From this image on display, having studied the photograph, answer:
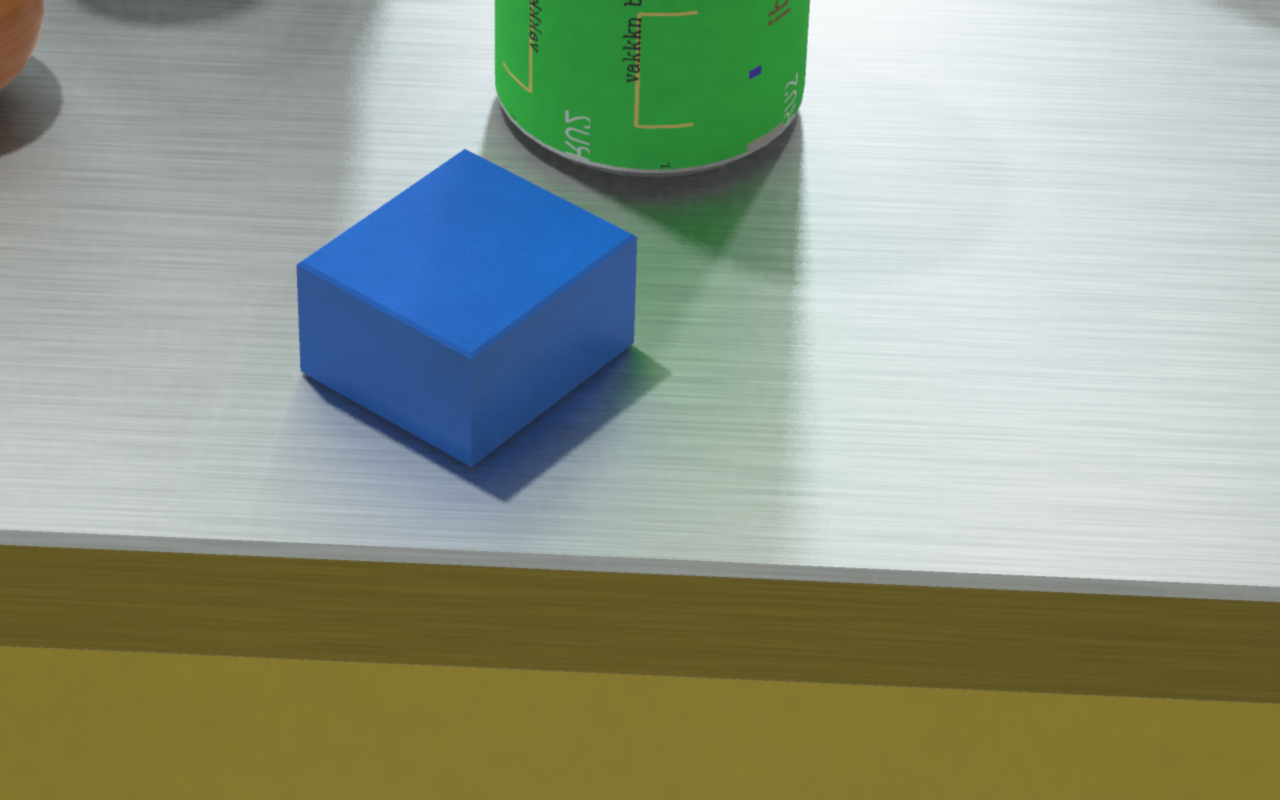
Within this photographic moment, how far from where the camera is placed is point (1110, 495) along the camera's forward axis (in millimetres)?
764

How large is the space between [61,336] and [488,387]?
0.093m

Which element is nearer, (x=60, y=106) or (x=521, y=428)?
(x=521, y=428)

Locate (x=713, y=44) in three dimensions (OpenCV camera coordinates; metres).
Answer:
(0.015, -0.072, 0.814)

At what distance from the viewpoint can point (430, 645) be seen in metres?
0.761

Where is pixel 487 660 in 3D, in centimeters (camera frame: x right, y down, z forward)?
(-2.9, 4.9, 76.3)

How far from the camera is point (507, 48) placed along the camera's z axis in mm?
835

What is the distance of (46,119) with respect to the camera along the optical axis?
0.848 meters

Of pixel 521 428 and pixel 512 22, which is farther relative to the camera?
pixel 512 22

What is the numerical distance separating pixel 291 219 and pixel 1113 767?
3.674 ft

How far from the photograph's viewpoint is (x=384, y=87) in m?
0.860

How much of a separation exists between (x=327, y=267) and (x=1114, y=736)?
118.3 cm

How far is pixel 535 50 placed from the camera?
2.706 feet

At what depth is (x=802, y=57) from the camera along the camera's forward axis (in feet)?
2.762

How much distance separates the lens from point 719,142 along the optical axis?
0.831 meters

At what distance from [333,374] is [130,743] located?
1128mm
